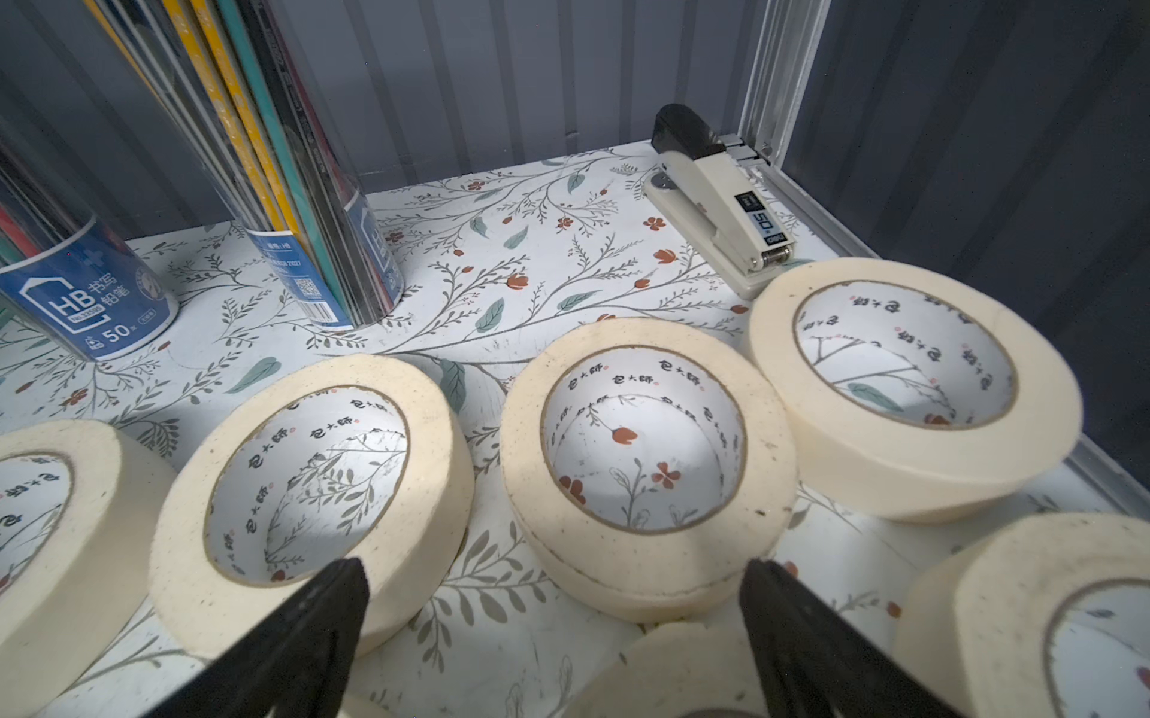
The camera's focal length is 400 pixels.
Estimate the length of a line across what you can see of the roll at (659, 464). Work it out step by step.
Real size: about 11.1 cm
Endpoints: (510, 500), (789, 433)
Apparent size = sqrt((789 - 510)^2 + (500 - 433)^2) = 287 px
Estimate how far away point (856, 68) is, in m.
0.300
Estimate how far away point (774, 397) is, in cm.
16.9
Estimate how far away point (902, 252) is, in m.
0.284
